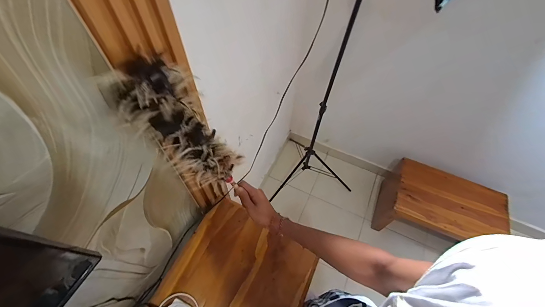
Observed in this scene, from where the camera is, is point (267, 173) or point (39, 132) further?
point (267, 173)

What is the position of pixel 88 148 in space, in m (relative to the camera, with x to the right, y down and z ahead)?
(-0.325, -0.008, 0.442)

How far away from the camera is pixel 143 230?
692mm

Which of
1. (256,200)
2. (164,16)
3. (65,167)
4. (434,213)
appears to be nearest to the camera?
(65,167)

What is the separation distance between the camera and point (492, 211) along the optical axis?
1365 millimetres

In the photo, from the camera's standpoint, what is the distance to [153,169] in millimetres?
619

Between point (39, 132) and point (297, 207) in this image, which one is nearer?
point (39, 132)

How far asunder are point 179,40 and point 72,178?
334 millimetres

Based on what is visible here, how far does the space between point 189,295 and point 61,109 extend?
0.669 m

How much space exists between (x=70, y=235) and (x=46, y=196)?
114 millimetres

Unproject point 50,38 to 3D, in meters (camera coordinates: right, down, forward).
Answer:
(-0.291, -0.151, 0.329)

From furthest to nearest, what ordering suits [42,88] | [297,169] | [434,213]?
[297,169]
[434,213]
[42,88]

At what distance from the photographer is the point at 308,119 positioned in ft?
6.003

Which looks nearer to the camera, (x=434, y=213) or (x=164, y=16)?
(x=164, y=16)

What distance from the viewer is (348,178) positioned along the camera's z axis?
6.185 feet

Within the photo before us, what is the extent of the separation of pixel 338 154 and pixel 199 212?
1.269 metres

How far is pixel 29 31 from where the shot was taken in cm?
30.6

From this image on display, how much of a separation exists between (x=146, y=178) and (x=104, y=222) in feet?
0.412

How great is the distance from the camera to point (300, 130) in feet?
6.427

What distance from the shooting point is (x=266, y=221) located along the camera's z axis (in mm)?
593

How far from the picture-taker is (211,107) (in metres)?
1.069

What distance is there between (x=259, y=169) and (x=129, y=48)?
4.600 feet

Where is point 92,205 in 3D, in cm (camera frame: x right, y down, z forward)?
(-36.2, 10.5, 50.3)
